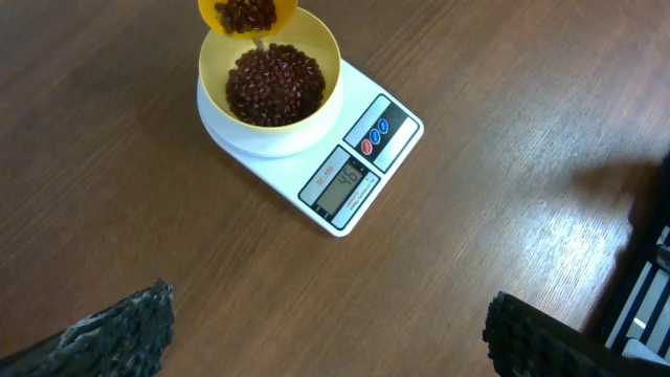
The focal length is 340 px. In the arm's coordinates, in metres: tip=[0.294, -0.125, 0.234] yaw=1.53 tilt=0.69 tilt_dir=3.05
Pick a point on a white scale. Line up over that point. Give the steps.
White scale: pixel (329, 171)
Where the gripper would land: (323, 281)
Gap right in the image ~ 0.004 m
Gap up in the image ~ 0.106 m
Image right, in the arm's axes = (cos(yaw), sin(yaw)) = (cos(1.53), sin(1.53)) = (0.041, 0.999)
Image up, in the arm's axes = (-sin(yaw), cos(yaw)) = (-0.999, 0.041)
Move = gap right * image right + gap up * image up = 0.004 * (0.041, 0.999) + 0.106 * (-0.999, 0.041) = (-0.106, 0.008) m
New position = tip + move = (0.294, -0.125) + (-0.106, 0.008) = (0.188, -0.117) m
Length of the move = sqrt((-0.106)**2 + 0.008**2) = 0.106 m
Already lined up (within 0.02 m)? 0.106 >= 0.02, so no
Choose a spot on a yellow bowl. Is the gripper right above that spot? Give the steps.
Yellow bowl: pixel (306, 32)
Where the gripper would land: (323, 281)
Gap right in the image ~ -0.021 m
Gap up in the image ~ 0.226 m
Image right, in the arm's axes = (cos(yaw), sin(yaw)) = (cos(1.53), sin(1.53)) = (0.041, 0.999)
Image up, in the arm's axes = (-sin(yaw), cos(yaw)) = (-0.999, 0.041)
Move = gap right * image right + gap up * image up = -0.021 * (0.041, 0.999) + 0.226 * (-0.999, 0.041) = (-0.227, -0.012) m
New position = tip + move = (0.294, -0.125) + (-0.227, -0.012) = (0.067, -0.137) m
Length of the move = sqrt((-0.227)**2 + (-0.012)**2) = 0.227 m
Lined up (within 0.02 m)? 0.227 >= 0.02, so no
